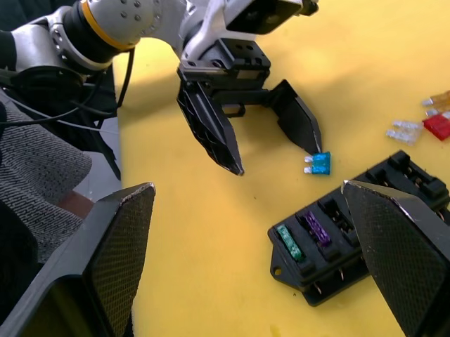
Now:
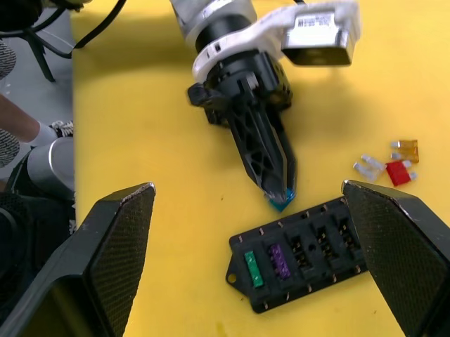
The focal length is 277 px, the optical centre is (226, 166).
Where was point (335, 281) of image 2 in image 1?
hidden
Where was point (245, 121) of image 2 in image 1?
moved
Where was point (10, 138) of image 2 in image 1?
hidden
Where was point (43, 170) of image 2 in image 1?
hidden
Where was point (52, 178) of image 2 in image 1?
hidden
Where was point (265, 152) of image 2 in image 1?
moved
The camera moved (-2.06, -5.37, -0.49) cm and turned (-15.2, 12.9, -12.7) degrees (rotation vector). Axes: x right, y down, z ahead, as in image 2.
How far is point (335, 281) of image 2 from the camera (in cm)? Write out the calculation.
In image 1: hidden, so can't triangulate
Estimated depth ≈ 17.3 cm
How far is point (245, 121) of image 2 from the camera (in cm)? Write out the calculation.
In image 1: it moved, so can't triangulate
Estimated depth ≈ 19.3 cm
